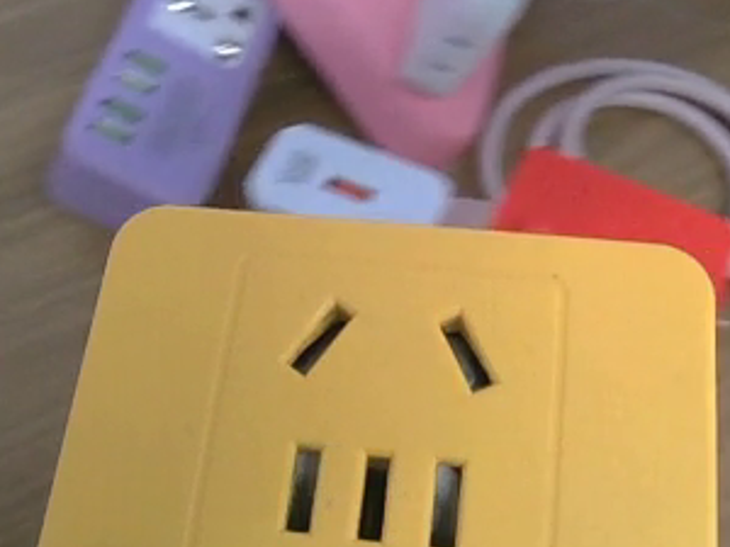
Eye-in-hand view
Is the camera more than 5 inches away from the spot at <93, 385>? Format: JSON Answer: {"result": false}
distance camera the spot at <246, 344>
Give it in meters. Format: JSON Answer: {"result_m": 0.089}
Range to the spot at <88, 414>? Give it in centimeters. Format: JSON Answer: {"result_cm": 8.7}
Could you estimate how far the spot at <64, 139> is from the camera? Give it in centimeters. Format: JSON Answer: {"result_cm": 29.8}
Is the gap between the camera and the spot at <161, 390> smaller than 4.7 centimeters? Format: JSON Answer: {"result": false}
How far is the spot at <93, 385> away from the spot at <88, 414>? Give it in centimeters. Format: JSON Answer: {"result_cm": 0.3}
